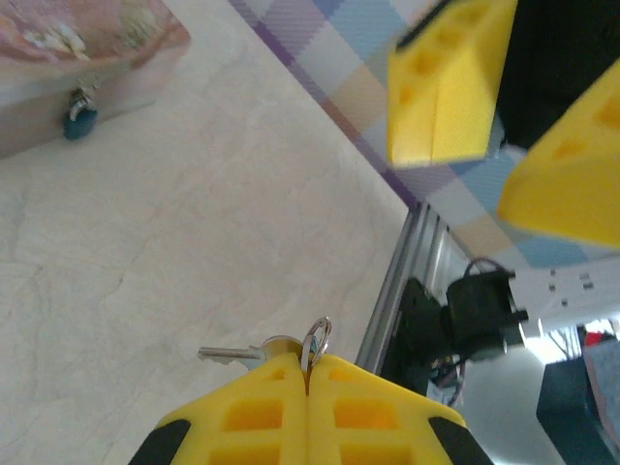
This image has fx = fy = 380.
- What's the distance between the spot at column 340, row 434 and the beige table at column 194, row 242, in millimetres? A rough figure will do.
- 320 millimetres
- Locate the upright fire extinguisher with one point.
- I don't see any upright fire extinguisher in this image.
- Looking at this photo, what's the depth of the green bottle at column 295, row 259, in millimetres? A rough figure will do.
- I don't see a green bottle.
